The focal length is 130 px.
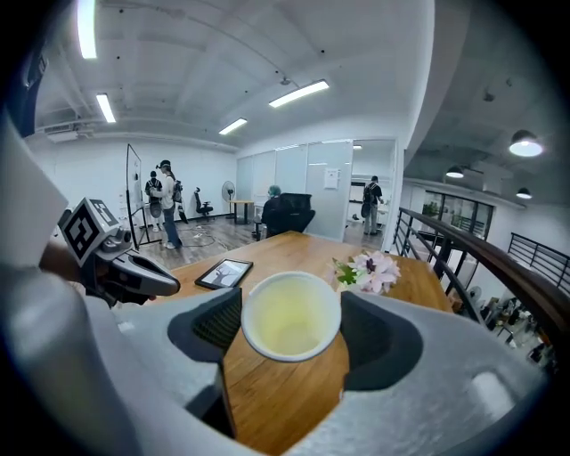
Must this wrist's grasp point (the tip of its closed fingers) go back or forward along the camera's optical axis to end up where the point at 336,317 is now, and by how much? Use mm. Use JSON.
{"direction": "back", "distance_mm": 30}

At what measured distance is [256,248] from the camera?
769mm

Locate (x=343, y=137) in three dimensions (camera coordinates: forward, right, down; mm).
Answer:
(2607, 1266, -1997)

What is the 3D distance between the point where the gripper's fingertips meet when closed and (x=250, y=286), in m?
0.396

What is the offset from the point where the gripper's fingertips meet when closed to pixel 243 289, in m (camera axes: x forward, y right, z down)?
(0.316, -0.144, 0.169)

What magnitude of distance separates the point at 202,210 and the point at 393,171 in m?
5.606

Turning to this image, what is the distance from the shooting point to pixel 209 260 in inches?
23.18

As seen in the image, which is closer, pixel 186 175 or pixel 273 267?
pixel 273 267

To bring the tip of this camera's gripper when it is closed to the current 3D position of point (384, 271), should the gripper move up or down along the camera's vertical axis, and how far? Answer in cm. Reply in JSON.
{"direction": "down", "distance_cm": 4.7}

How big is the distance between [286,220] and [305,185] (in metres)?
2.430

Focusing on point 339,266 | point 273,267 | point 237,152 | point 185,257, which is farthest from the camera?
point 237,152

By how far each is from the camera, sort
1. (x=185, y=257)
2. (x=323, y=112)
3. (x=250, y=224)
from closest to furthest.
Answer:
(x=185, y=257) < (x=323, y=112) < (x=250, y=224)

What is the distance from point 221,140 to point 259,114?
1.853m

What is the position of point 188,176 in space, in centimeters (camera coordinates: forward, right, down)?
(387.2, -342.5, -168.0)

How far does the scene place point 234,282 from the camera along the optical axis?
0.441 metres

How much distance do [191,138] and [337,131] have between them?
4.441 metres

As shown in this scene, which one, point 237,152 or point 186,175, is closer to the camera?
point 186,175

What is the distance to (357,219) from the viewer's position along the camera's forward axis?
505.9 centimetres

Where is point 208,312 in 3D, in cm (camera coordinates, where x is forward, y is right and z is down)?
(5.2, -3.7, 4.1)

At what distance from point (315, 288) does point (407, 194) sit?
6084mm

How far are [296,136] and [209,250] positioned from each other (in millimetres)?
3524

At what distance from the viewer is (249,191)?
186.34 inches

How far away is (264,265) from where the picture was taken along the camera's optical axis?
0.586m

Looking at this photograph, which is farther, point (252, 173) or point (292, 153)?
point (252, 173)

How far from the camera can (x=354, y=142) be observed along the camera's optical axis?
2555mm

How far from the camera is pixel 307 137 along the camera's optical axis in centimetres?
310.4

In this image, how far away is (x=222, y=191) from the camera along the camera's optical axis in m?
4.824
